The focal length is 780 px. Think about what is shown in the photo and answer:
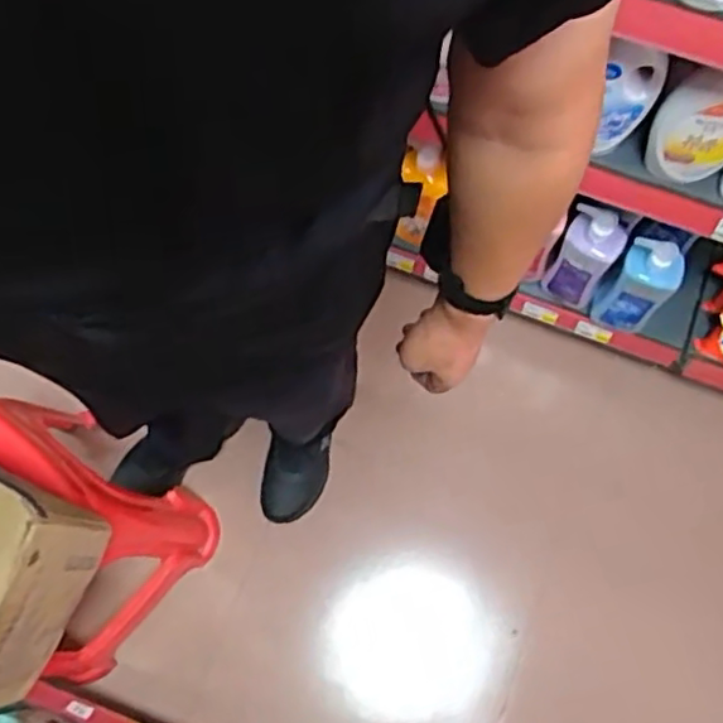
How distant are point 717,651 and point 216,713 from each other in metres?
0.97

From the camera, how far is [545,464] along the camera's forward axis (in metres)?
1.75

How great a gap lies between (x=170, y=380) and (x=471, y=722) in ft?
3.68

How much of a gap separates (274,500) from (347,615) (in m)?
0.27

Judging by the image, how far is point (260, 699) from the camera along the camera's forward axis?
1.34 meters

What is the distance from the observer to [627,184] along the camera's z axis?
1045 millimetres

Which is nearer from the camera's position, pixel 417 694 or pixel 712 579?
pixel 417 694

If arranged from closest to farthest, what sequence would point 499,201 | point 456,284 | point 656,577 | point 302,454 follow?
1. point 499,201
2. point 456,284
3. point 302,454
4. point 656,577

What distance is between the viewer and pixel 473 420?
171.5cm

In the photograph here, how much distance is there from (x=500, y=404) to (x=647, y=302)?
57.5 centimetres

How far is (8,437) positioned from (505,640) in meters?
0.96

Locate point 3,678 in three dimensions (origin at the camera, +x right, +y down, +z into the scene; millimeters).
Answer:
(-383, 339, 843)

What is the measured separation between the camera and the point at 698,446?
165.9cm

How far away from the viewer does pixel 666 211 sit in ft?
3.40

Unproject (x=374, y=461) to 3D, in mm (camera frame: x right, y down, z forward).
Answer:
(27, 203, 1581)

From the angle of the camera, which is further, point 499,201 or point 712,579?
point 712,579

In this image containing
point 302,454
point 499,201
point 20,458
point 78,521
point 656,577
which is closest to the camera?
point 499,201

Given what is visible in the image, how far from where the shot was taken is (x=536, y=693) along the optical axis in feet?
4.87

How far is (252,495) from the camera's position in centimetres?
142.4

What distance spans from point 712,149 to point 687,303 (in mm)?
477

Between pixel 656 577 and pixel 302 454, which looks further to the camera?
pixel 656 577

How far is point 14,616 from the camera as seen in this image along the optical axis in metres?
0.80

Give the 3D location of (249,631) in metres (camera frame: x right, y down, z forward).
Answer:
(-0.199, 0.483, 1.395)
